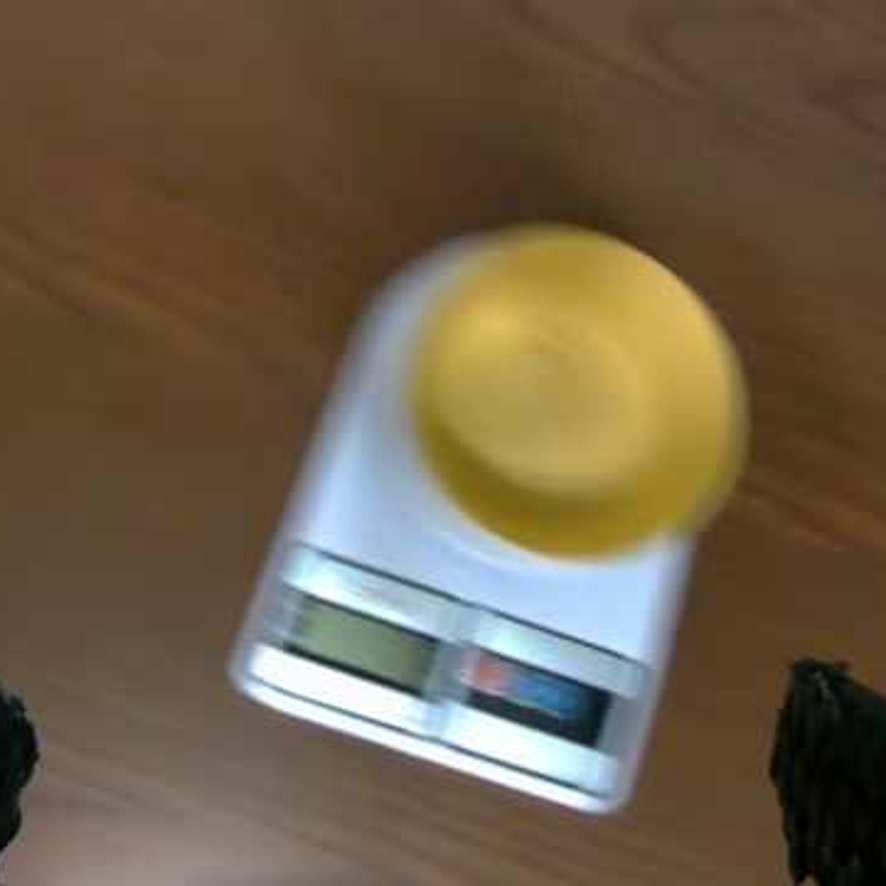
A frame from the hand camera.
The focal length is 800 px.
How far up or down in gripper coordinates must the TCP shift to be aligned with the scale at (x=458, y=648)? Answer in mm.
Down 136 millimetres.

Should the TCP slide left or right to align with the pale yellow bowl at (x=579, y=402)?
Right.

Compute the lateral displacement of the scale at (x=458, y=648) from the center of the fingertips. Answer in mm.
Right 20 millimetres.

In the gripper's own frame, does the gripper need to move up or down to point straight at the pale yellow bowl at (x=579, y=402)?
Down.

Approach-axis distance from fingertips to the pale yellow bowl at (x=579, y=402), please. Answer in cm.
About 22.4 centimetres.

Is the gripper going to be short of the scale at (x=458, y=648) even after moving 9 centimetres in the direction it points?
Yes.

